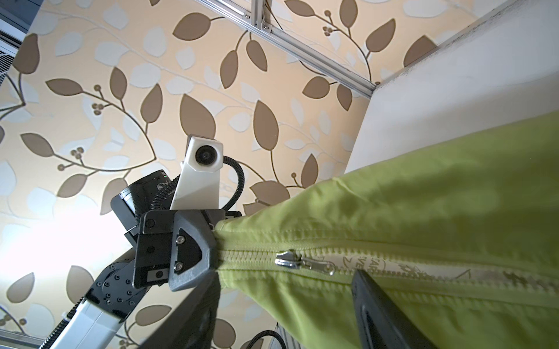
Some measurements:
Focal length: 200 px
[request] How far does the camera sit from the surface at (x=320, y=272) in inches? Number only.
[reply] 4.5
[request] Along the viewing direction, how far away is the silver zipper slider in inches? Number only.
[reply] 4.7
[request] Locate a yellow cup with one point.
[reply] Yellow cup not found.
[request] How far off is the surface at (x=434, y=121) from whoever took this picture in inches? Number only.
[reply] 13.9
